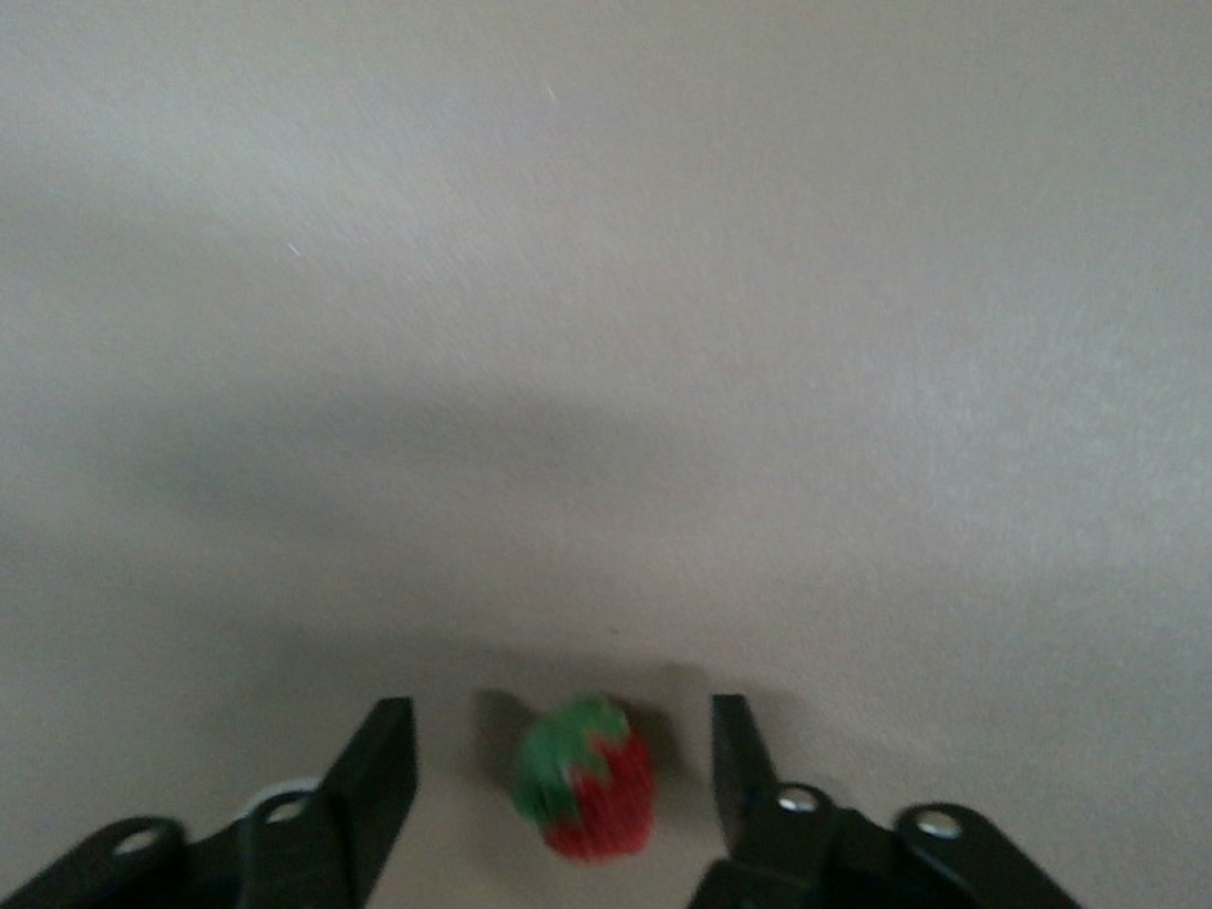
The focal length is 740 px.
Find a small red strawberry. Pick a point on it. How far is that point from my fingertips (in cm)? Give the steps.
Where the fingertips would meet: at (562, 724), depth ≈ 16.4 cm
Small red strawberry: at (582, 771), depth ≈ 15.1 cm
Ahead = object depth − fingertip depth = 15.1 − 16.4 = -1.3 cm
Right of the fingertips ≈ 0.5 cm
Down from the fingertips ≈ 0.5 cm
Distance = √(ahead² + right² + down²) = √((-1.3)² + 0.5² + 0.5²) = 1.5 cm
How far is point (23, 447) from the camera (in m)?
0.19
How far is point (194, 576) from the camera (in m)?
0.18
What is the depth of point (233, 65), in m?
0.18
